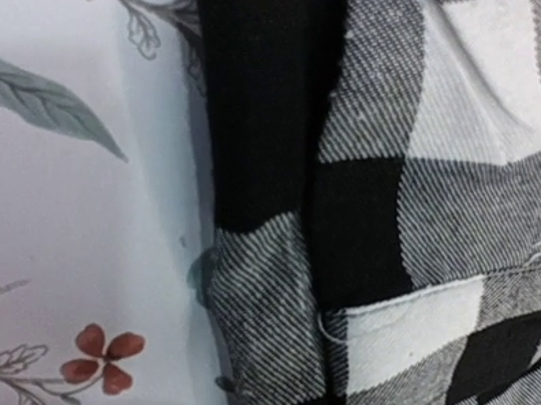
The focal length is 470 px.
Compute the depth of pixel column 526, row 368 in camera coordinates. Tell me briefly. The camera sees pixel column 526, row 368 at a depth of 13 cm.
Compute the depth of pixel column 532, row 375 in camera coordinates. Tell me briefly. The camera sees pixel column 532, row 375 at a depth of 13 cm.
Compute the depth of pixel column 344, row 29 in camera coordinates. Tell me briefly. The camera sees pixel column 344, row 29 at a depth of 7 cm.
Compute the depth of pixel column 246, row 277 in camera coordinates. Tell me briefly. The camera sees pixel column 246, row 277 at a depth of 8 cm.
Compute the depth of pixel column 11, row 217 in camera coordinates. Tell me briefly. The camera sees pixel column 11, row 217 at a depth of 6 cm.
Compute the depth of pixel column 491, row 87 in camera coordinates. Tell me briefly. The camera sees pixel column 491, row 87 at a depth of 7 cm.
